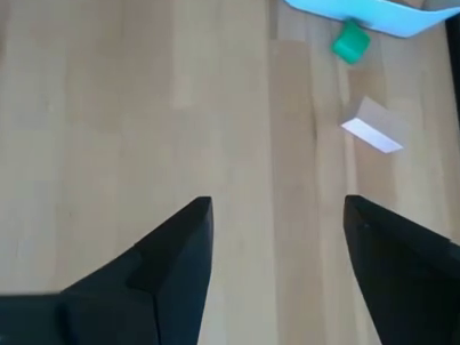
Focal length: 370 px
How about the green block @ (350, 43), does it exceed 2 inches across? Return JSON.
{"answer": false}
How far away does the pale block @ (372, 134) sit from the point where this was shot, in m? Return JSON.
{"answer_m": 0.379}
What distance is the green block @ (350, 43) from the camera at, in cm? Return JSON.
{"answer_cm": 39.5}
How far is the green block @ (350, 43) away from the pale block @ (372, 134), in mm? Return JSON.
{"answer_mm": 100}
